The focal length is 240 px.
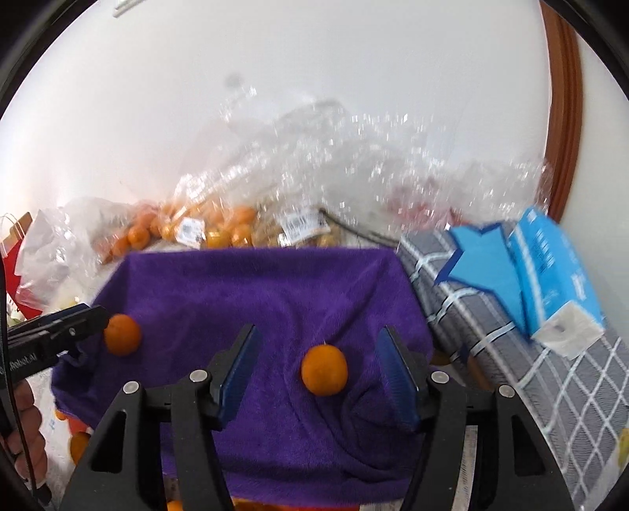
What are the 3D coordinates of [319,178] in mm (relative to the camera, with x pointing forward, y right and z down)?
(306, 0, -118)

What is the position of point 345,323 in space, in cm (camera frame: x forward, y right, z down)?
(19.4, 2.2, 4.6)

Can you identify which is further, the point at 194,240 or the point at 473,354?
the point at 194,240

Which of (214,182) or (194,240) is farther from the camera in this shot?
(214,182)

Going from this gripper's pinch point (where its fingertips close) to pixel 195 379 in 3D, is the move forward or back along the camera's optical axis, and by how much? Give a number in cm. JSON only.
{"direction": "back", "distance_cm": 6.3}

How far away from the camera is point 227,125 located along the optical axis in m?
0.305

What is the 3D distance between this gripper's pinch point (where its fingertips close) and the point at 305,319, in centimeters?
7.8

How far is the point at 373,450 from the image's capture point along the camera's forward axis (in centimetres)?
11.9

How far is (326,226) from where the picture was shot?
28.0 cm

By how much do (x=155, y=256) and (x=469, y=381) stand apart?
0.342 meters

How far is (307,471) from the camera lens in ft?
0.366

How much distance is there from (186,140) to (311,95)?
213 mm

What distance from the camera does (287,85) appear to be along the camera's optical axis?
275 millimetres

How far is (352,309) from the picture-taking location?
0.200 metres

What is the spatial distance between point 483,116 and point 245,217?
0.415 m

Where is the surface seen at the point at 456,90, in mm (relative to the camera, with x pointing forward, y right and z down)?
(256, 215, -277)

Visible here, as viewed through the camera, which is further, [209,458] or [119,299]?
[119,299]

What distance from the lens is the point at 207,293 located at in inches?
9.35

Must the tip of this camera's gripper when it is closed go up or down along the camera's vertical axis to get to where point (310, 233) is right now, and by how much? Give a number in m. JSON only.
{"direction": "up", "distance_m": 0.075}

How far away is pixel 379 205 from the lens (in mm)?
294

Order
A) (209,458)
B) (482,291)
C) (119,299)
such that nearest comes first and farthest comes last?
(209,458) → (482,291) → (119,299)

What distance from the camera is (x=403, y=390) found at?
76 millimetres

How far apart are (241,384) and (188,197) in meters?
0.341

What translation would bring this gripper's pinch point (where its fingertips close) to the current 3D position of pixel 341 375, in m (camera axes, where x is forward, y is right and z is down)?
(0.017, 0.014, 0.034)

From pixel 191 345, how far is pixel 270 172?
24.5 cm

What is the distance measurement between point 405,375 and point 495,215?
1.074ft

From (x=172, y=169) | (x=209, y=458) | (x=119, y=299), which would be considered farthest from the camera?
(x=172, y=169)
